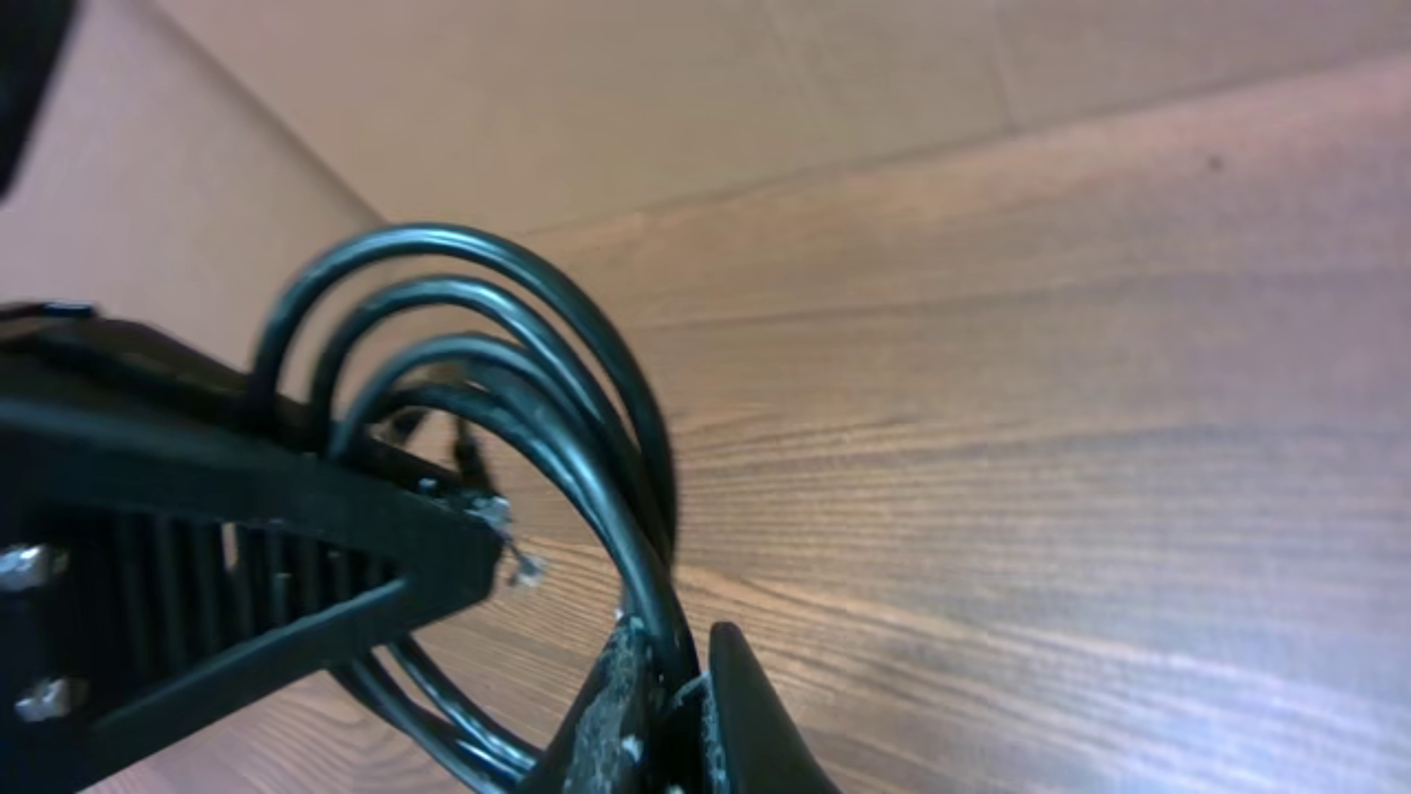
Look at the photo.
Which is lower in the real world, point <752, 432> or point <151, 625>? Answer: point <752, 432>
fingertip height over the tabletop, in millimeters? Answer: approximately 293mm
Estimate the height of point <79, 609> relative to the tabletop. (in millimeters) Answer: approximately 336mm
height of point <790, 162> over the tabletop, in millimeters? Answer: approximately 16mm
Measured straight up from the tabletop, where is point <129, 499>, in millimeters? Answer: approximately 342mm
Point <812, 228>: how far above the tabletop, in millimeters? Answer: approximately 0mm
